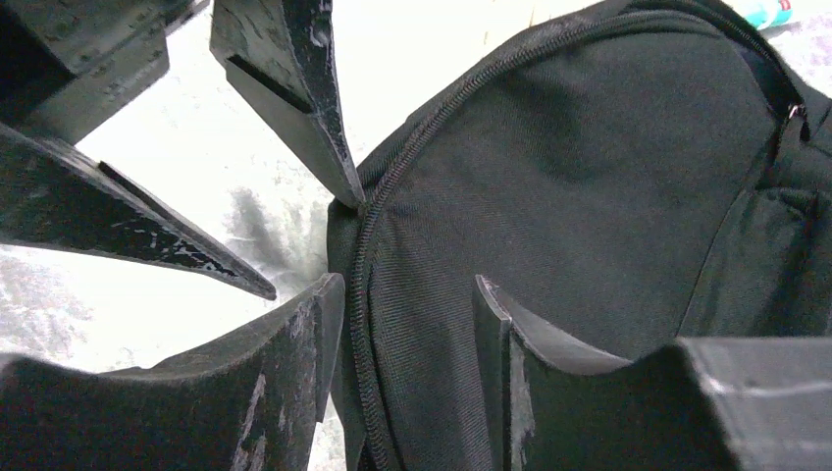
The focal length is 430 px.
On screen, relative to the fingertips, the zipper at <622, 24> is higher.
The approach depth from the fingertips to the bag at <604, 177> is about 0.084 meters.
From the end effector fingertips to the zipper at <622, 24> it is 0.147 meters.
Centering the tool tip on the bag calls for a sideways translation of 0.100 meters right.
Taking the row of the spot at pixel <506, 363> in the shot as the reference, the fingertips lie above it.
